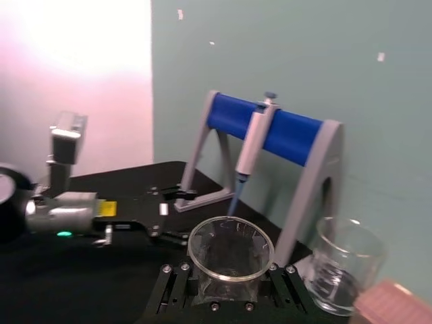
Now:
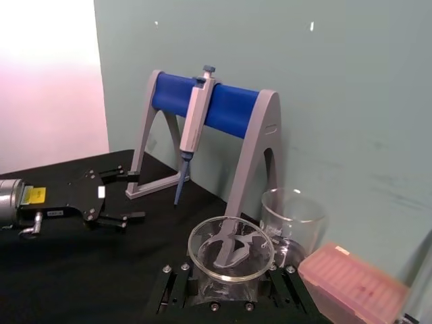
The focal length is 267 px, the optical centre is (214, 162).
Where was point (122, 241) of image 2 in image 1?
[174, 255]
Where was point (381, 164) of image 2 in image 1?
out of view
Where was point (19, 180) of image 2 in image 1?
[95, 193]
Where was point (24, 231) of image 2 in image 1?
[97, 241]
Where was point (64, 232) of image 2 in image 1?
[120, 240]
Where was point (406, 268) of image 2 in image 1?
out of view
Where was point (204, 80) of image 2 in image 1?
[265, 106]
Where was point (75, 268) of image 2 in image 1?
[132, 278]
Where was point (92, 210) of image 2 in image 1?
[155, 227]
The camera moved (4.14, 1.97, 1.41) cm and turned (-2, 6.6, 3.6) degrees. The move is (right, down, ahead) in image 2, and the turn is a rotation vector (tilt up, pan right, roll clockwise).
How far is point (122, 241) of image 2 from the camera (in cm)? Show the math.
Match in image 1: (174, 255)
Lens distortion: small
Without the rotation = (174, 255) rotated by (2, -6.6, -3.6) degrees = (148, 250)
Parallax in x = 148 - 122 = 26 px
Pixels from centre = 148 - 214 = -66 px
Depth = (focal length * move right - pixels from centre * move ahead) / parallax = (267 * 4.14 - (-66) * 1.41) / 26 = (1105.38 - (-93.06)) / 26 = 1198.44 / 26 = 46.1 cm
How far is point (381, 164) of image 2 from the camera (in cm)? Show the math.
Match in image 1: out of view, so can't triangulate
Estimated depth ≈ 35.0 cm
